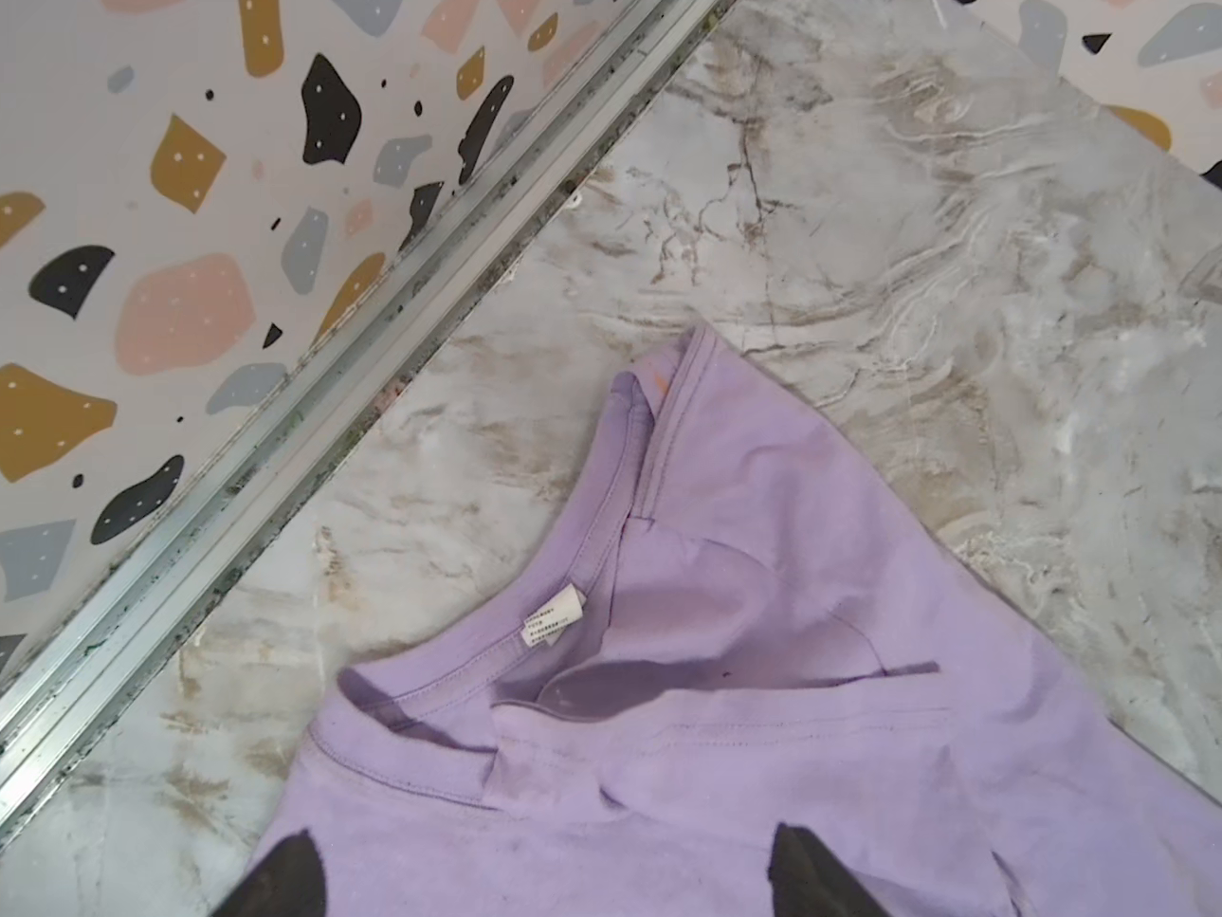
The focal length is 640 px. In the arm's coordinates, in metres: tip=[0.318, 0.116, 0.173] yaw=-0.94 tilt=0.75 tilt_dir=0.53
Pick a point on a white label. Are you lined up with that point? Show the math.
White label: at (558, 612)
Where the gripper would land, going straight down: (502, 767)
Offset right in the picture ≈ 0.023 m
Offset up in the picture ≈ 0.056 m
Picture right, in the arm's axes = (cos(yaw), sin(yaw)) = (cos(-0.94), sin(-0.94)) = (0.590, -0.808)
Picture up, in the arm's axes = (-sin(yaw), cos(yaw)) = (0.808, 0.590)
Move = offset right × picture right + offset up × picture up = 0.023 × (0.590, -0.808) + 0.056 × (0.808, 0.590) = (0.059, 0.014) m
New position = tip + move = (0.318, 0.116) + (0.059, 0.014) = (0.377, 0.130) m
Distance to move = √(0.059² + 0.014²) = 0.061 m
Lined up (within 0.02 m)? 0.061 ≥ 0.02, so no
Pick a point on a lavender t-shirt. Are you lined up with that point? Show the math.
Lavender t-shirt: at (539, 805)
Where the gripper would land, going straight down: (502, 767)
Offset right in the picture ≈ 0.015 m
Offset up in the picture ≈ -0.013 m
Picture right, in the arm's axes = (cos(yaw), sin(yaw)) = (cos(-0.94), sin(-0.94)) = (0.590, -0.808)
Picture up, in the arm's axes = (-sin(yaw), cos(yaw)) = (0.808, 0.590)
Move = offset right × picture right + offset up × picture up = 0.015 × (0.590, -0.808) + (-0.013) × (0.808, 0.590) = (-0.002, -0.020) m
New position = tip + move = (0.318, 0.116) + (-0.002, -0.020) = (0.316, 0.096) m
Distance to move = √((-0.002)² + (-0.020)²) = 0.02010 m
Lined up (within 0.02 m)? 0.02010 ≥ 0.02, so no
